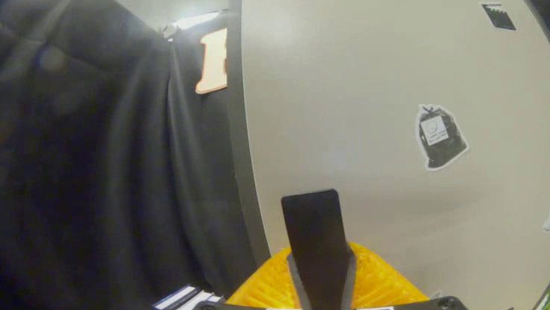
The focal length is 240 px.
What's the distance to the spot at (450, 39) from the camera position? Use a full sentence.
Answer:
The estimated depth of the spot at (450, 39) from the camera is 14.4 cm.
Estimate the distance that separates the spot at (166, 131) and the spot at (450, 39). Use a full sentence.
Answer:
The Euclidean distance from the spot at (166, 131) to the spot at (450, 39) measures 107.0 cm.
At what distance from the camera does the spot at (383, 101) appear? Use a full sentence.
Answer:
The distance from the camera to the spot at (383, 101) is 15.4 cm.
What distance separates the spot at (307, 34) from the camera? Tell me briefly.
Answer:
The depth of the spot at (307, 34) is 16.7 cm.
Which one is more distant from the lens: the spot at (141, 243) or the spot at (362, 10)? Use a full sentence.
Answer:
Given the spot at (141, 243) and the spot at (362, 10), the farther one from the lens is the spot at (141, 243).
If you measured straight from the spot at (383, 101) to the spot at (362, 10) with a ruler, what would you get? Use a full sentence.
Answer:
The direct distance between the spot at (383, 101) and the spot at (362, 10) works out to 9.6 cm.
78 cm — is the spot at (166, 131) closer than that to the camera? (Y/N)
Answer:
N.
what is distance of the spot at (127, 205) to the camera
Answer in a sentence.
Answer:
The distance from the camera to the spot at (127, 205) comes out to 76.4 cm.
